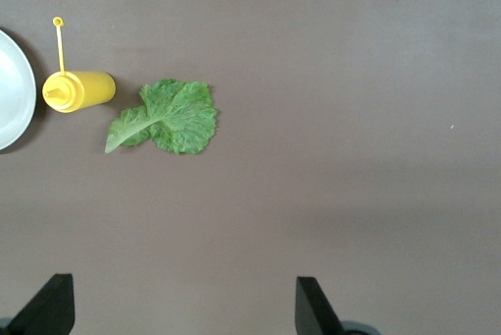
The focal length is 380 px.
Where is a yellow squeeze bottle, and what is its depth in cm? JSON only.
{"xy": [70, 91], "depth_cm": 42.5}
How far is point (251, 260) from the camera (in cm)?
61.7
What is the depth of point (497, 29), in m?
0.545
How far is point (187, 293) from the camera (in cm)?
63.1
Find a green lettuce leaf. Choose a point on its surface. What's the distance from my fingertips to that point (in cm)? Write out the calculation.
Where the fingertips would meet: at (188, 285), depth ≈ 16.4 cm
Green lettuce leaf: at (176, 115), depth ≈ 55.7 cm
Ahead = object depth - fingertip depth = 55.7 - 16.4 = 39.3 cm
Right of the fingertips ≈ -4.2 cm
Down from the fingertips ≈ -10.6 cm
Distance = √(ahead² + right² + down²) = √(39.3² + (-4.2)² + (-10.6)²) = 40.9 cm
